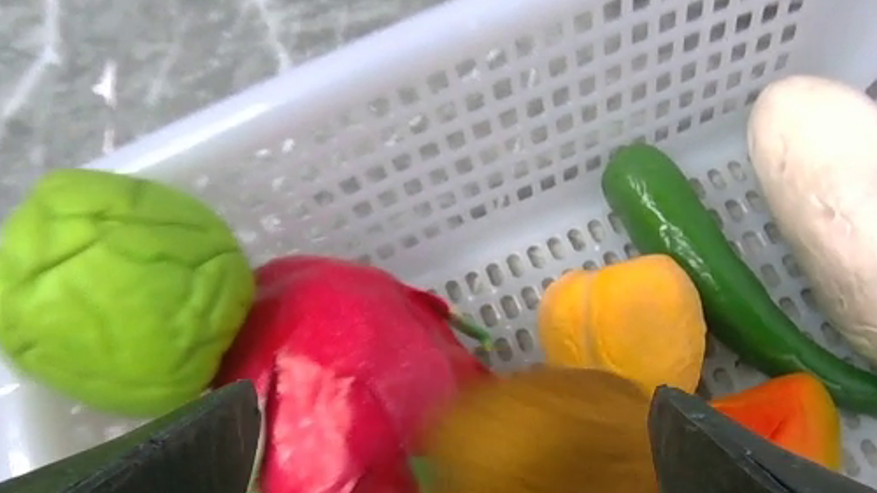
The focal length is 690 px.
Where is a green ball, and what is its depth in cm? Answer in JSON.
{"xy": [113, 288], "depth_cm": 17.0}
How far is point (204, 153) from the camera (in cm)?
20.9
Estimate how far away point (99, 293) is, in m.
0.169
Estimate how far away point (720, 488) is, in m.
0.108
